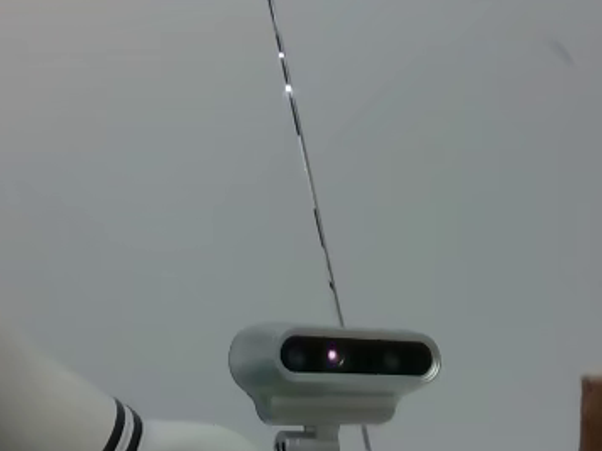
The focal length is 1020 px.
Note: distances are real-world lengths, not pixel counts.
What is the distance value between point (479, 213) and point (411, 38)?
0.530 ft

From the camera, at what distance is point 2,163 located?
82.4 centimetres

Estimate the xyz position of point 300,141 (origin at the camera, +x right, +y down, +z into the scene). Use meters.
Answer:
(-0.001, -0.071, 0.858)

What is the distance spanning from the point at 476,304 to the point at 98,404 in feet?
1.389

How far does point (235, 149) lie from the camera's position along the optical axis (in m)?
0.848

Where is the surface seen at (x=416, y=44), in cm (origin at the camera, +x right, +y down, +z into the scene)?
(9.9, -15.5, 87.6)

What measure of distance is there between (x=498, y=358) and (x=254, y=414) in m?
0.213

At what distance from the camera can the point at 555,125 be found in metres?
0.884

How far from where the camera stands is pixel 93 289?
2.719 ft

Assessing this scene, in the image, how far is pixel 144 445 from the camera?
1.758 ft

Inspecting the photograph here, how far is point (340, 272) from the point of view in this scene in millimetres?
859

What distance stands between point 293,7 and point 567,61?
0.796 ft

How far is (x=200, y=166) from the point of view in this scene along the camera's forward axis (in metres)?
0.844

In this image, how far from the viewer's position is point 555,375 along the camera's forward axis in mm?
873

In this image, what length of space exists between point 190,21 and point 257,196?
15.5 cm

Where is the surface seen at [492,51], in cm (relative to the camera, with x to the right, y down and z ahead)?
(16.6, -15.1, 88.3)

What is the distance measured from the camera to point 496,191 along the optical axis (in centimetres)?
87.6

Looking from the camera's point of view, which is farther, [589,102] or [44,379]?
[589,102]

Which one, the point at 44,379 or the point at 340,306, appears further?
the point at 340,306

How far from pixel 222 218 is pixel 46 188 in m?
0.141
